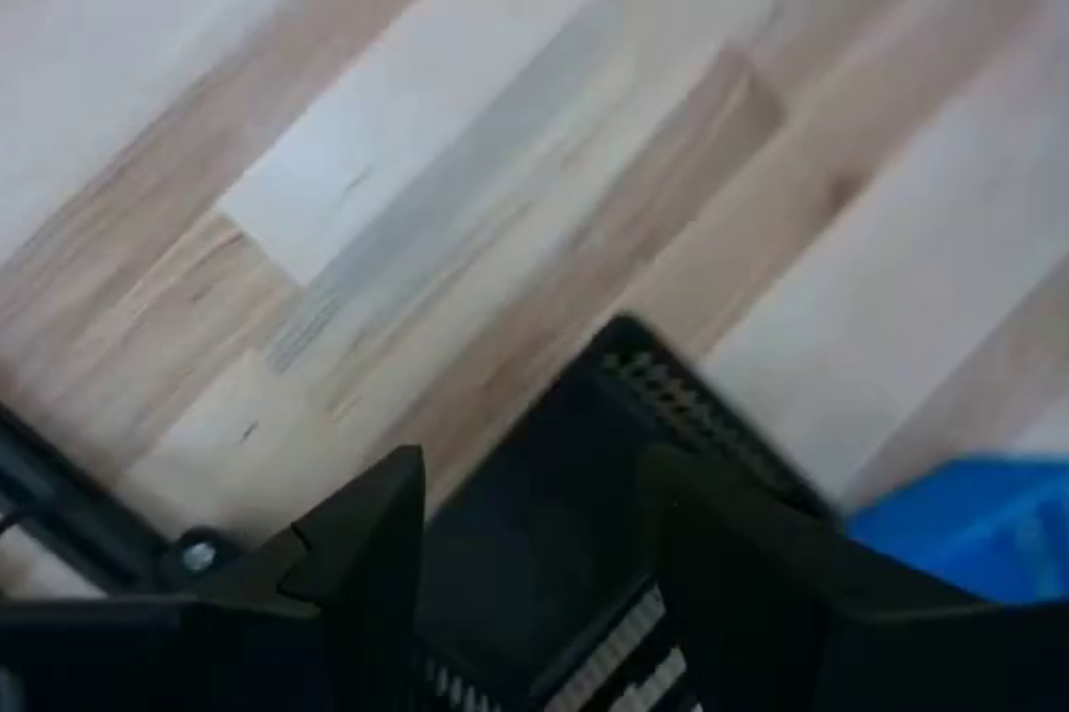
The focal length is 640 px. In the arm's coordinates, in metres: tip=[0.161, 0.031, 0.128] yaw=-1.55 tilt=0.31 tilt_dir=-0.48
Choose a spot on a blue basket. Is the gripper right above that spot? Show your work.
Blue basket: pixel (990, 525)
Going straight down, the gripper lands at: (444, 383)
Error right in the picture ≈ 0.201 m
Error up in the picture ≈ -0.052 m
Picture right, in the arm's axes = (cos(yaw), sin(yaw)) = (cos(-1.55), sin(-1.55)) = (0.021, -1.000)
Picture up, in the arm's axes = (-sin(yaw), cos(yaw)) = (1.000, 0.021)
Move = error right · picture right + error up · picture up = 0.201 · (0.021, -1.000) + (-0.052) · (1.000, 0.021) = (-0.048, -0.202) m
New position = tip + move = (0.161, 0.031) + (-0.048, -0.202) = (0.113, -0.171) m
Distance to move = √((-0.048)² + (-0.202)²) = 0.208 m
Lined up (within 0.02 m)? 0.208 ≥ 0.02, so no
